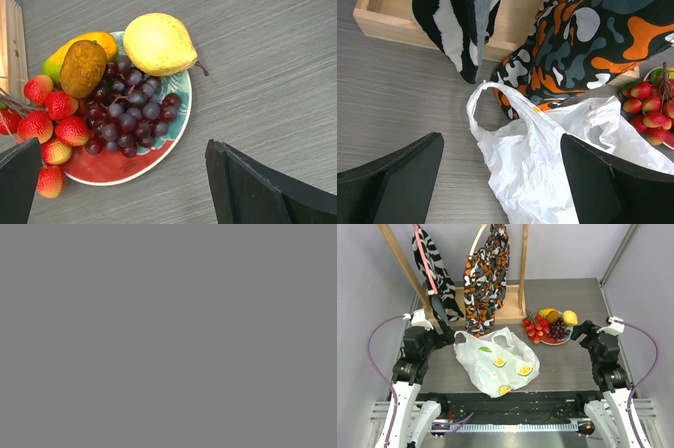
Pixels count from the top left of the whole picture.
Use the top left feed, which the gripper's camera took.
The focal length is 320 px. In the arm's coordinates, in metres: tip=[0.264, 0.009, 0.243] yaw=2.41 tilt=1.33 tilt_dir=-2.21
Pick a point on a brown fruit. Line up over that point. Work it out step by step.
Brown fruit: at (83, 68)
Going straight down, the gripper lands at: (203, 212)
Offset right in the image ≈ -0.101 m
Offset up in the image ≈ 0.144 m
Image right, in the arm's axes = (cos(yaw), sin(yaw)) = (cos(2.41), sin(2.41)) = (-0.744, 0.668)
Image up, in the arm's axes = (-sin(yaw), cos(yaw)) = (-0.668, -0.744)
Move = offset right × image right + offset up × image up = -0.101 × (-0.744, 0.668) + 0.144 × (-0.668, -0.744) = (-0.021, -0.175) m
Target = tip + move = (0.264, 0.009) + (-0.021, -0.175) = (0.243, -0.166) m
Length of the move = √((-0.021)² + (-0.175)²) = 0.176 m
Lined up to begin with (within 0.02 m)? 0.176 ≥ 0.02, so no
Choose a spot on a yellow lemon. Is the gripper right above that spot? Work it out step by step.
Yellow lemon: at (159, 44)
Going straight down, the gripper lands at: (203, 212)
Offset right in the image ≈ -0.017 m
Offset up in the image ≈ 0.162 m
Image right, in the arm's axes = (cos(yaw), sin(yaw)) = (cos(2.41), sin(2.41)) = (-0.744, 0.668)
Image up, in the arm's axes = (-sin(yaw), cos(yaw)) = (-0.668, -0.744)
Move = offset right × image right + offset up × image up = -0.017 × (-0.744, 0.668) + 0.162 × (-0.668, -0.744) = (-0.096, -0.132) m
Target = tip + move = (0.264, 0.009) + (-0.096, -0.132) = (0.168, -0.123) m
Length of the move = √((-0.096)² + (-0.132)²) = 0.163 m
Lined up (within 0.02 m)? 0.163 ≥ 0.02, so no
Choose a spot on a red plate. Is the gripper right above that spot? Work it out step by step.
Red plate: at (120, 165)
Going straight down, the gripper lands at: (203, 212)
Offset right in the image ≈ -0.090 m
Offset up in the image ≈ 0.055 m
Image right, in the arm's axes = (cos(yaw), sin(yaw)) = (cos(2.41), sin(2.41)) = (-0.744, 0.668)
Image up, in the arm's axes = (-sin(yaw), cos(yaw)) = (-0.668, -0.744)
Move = offset right × image right + offset up × image up = -0.090 × (-0.744, 0.668) + 0.055 × (-0.668, -0.744) = (0.030, -0.101) m
Target = tip + move = (0.264, 0.009) + (0.030, -0.101) = (0.294, -0.092) m
Length of the move = √(0.030² + (-0.101)²) = 0.105 m
Lined up (within 0.02 m)? 0.105 ≥ 0.02, so no
